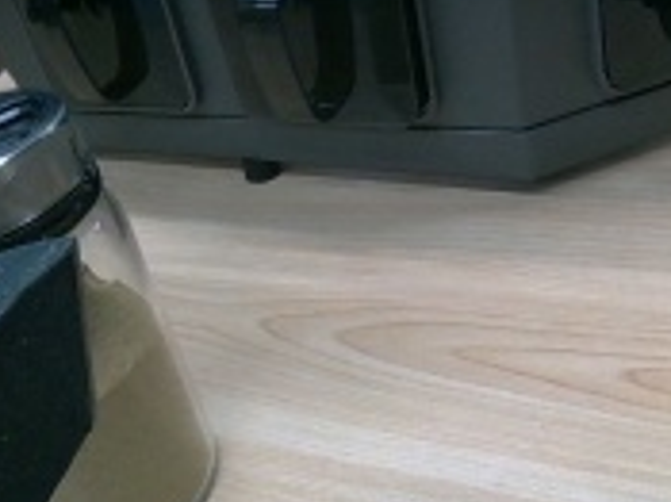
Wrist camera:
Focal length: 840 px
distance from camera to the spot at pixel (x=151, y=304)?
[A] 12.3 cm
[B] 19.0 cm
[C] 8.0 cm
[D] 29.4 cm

B

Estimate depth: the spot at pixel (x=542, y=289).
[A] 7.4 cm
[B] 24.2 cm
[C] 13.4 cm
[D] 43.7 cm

B

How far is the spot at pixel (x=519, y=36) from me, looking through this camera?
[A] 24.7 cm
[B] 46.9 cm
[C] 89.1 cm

A

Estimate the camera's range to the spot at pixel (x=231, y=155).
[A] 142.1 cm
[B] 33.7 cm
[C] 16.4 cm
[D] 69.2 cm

B

